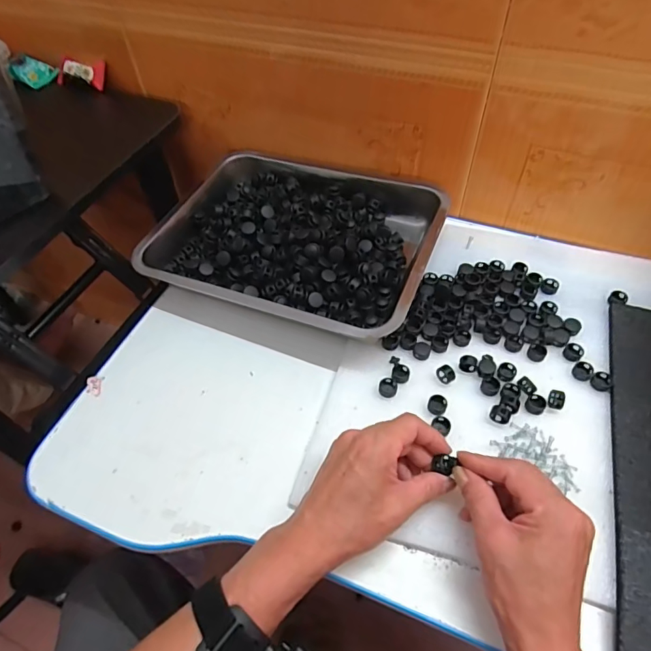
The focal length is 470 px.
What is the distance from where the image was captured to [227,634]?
290 millimetres

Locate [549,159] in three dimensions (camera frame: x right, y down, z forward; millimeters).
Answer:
(243, -180, 509)

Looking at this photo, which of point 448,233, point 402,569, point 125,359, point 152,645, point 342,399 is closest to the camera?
point 152,645

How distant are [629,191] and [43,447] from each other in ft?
2.108

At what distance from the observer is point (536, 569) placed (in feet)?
0.967

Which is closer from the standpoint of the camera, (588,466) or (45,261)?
(588,466)

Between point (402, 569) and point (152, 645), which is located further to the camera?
point (402, 569)

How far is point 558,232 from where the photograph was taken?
56.6 cm

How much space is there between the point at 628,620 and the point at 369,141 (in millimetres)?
520

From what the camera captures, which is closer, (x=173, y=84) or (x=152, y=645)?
(x=152, y=645)

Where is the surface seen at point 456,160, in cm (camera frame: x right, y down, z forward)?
(15.4, -19.4, 55.1)

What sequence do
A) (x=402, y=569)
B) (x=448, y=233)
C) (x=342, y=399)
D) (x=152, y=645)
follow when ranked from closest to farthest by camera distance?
(x=152, y=645), (x=402, y=569), (x=342, y=399), (x=448, y=233)

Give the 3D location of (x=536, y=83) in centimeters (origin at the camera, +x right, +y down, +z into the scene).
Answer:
(20.6, -23.6, 45.7)

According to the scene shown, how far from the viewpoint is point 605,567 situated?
0.352 m

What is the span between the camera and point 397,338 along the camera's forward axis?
18.73 inches

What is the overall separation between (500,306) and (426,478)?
21.6cm

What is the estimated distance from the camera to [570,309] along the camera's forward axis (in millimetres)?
492

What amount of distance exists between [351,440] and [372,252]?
255 millimetres

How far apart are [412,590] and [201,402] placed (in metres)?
0.251

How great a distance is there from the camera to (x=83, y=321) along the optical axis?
4.427 ft

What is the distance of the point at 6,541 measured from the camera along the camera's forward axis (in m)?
1.036

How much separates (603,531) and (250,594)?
0.273 metres

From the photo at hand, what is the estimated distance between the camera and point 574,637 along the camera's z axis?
11.62 inches
